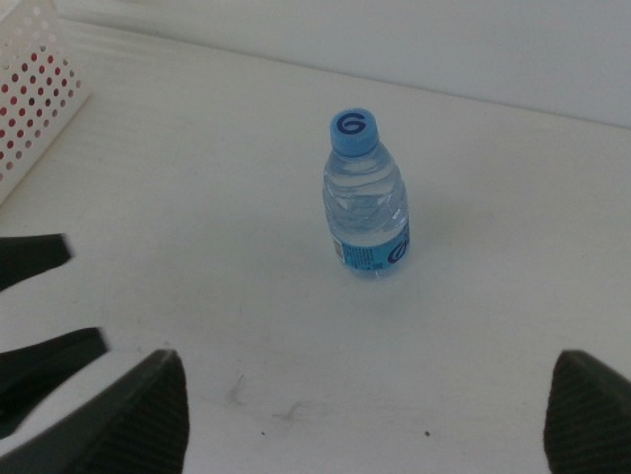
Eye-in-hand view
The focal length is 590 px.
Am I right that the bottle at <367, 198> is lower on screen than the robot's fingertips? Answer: No.
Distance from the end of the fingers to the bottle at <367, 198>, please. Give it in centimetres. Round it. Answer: 30 cm.
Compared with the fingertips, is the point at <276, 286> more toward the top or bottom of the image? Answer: Top.
